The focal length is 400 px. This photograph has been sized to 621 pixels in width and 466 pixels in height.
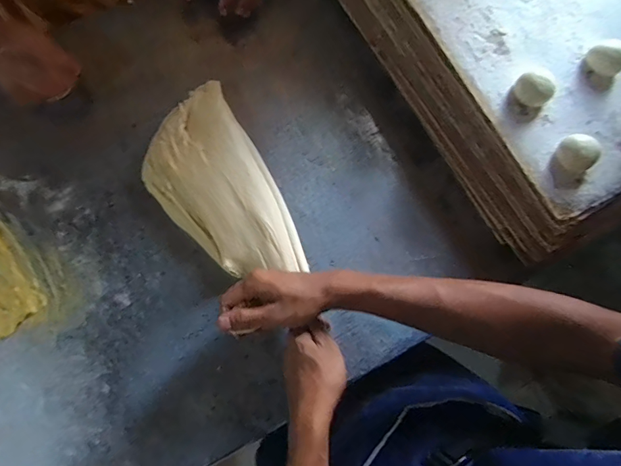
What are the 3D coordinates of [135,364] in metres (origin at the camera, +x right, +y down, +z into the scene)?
(-0.212, 0.159, 0.472)

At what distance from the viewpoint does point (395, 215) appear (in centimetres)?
57.4

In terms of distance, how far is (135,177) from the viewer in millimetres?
523

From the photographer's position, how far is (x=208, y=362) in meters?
0.49

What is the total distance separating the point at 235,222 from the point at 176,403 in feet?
0.74

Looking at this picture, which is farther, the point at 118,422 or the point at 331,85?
the point at 331,85

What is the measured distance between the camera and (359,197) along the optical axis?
571 millimetres

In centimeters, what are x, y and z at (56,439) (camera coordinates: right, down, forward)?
(-28.9, 23.5, 43.8)

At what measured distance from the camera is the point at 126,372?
467mm

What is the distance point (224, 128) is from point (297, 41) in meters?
0.21

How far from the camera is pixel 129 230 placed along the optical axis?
51.2 cm

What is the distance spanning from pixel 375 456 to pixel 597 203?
38.8 cm

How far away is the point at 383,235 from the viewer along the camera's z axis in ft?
1.84

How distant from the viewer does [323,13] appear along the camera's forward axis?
659 millimetres

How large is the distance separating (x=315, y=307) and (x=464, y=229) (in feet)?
0.92

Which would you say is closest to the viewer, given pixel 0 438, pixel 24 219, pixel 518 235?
pixel 0 438

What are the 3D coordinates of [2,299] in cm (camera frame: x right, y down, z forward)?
(-37.7, 8.1, 46.6)

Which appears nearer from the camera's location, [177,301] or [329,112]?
[177,301]

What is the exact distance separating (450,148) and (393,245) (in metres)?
0.16

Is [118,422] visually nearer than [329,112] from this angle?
Yes

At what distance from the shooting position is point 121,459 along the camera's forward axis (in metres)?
0.45

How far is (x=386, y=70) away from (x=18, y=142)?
0.52 metres

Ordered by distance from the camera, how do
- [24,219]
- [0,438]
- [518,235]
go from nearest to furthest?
[0,438] → [24,219] → [518,235]
